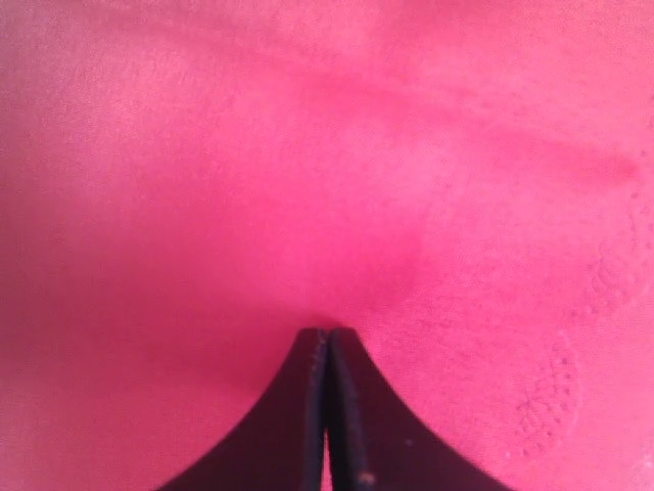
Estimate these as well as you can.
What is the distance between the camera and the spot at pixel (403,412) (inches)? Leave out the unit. 3.2
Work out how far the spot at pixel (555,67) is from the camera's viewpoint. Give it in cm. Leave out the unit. 10.6
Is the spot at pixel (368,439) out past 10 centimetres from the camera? No
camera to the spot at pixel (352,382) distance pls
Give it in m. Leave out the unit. 0.090
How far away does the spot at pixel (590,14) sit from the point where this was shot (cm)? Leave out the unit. 10.4
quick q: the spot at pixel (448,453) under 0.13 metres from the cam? Yes
